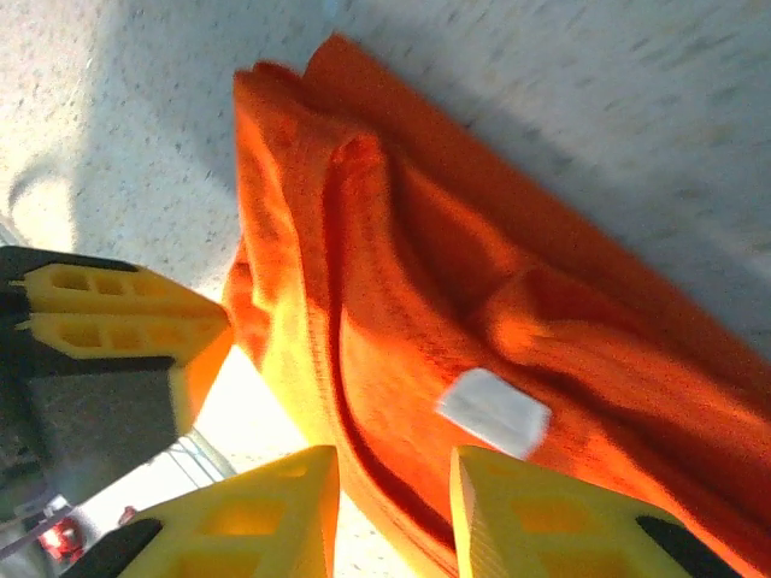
Tool frame: the shirt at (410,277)'s up/down offset from the tool axis? -> 20 millimeters up
Suppose you drive the end effector forward by 30 millimeters. Would you still come up short of the shirt? Answer yes or no. -> yes
What distance along the pointing axis separates the jaws from the white label? -> 23 millimeters
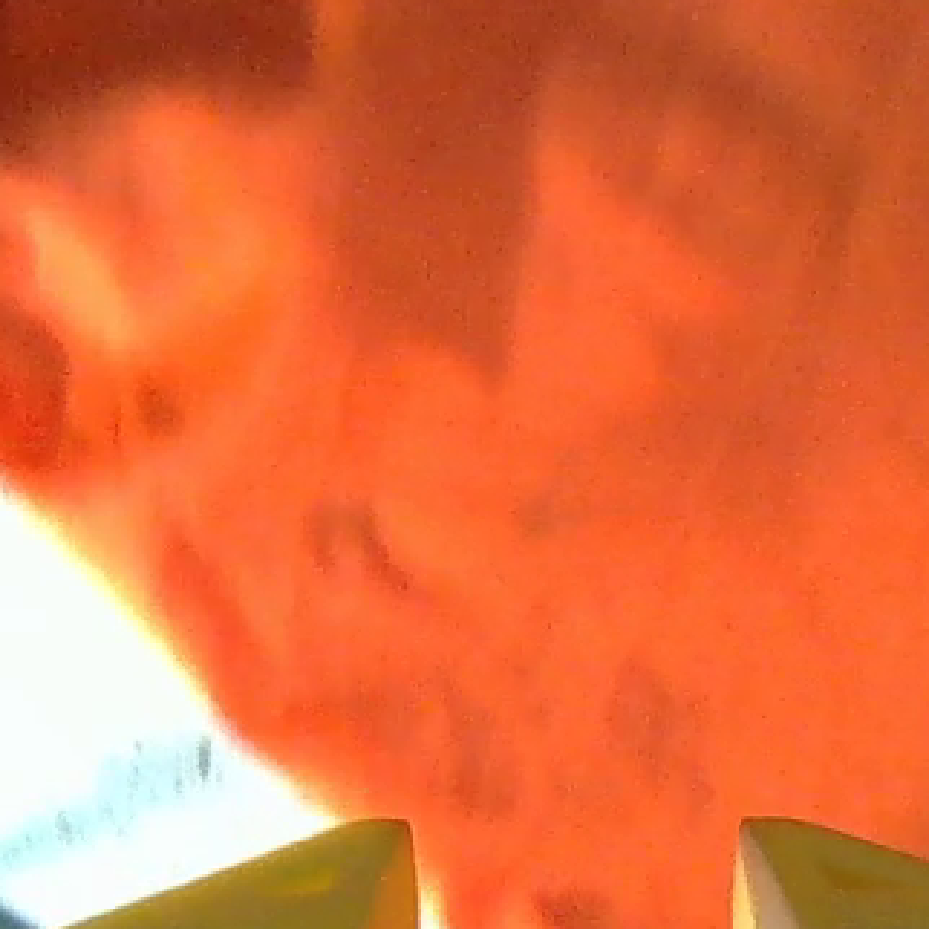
Tool frame: the wrinkled shirt at (927,191)'s up/down offset from the tool axis? -> 26 millimeters up
Suppose you drive the end effector forward by 320 millimeters. Would you still come up short of the wrinkled shirt at (927,191)? Answer yes or no. -> no
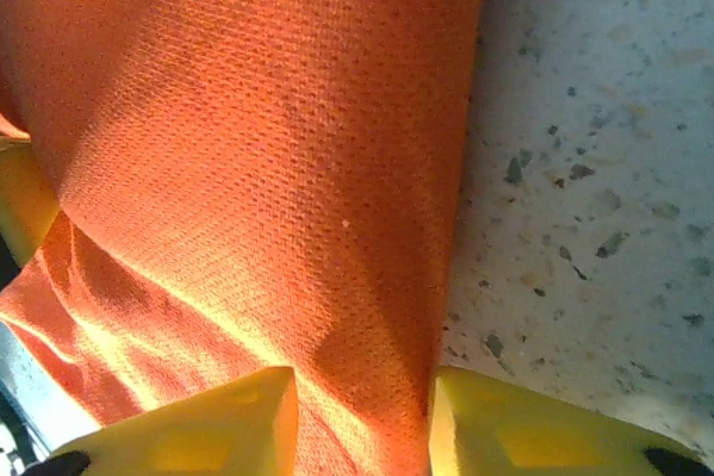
Tool frame: the t-shirt at (254,101)'s up/down offset from the tool axis? -> 46 millimeters up
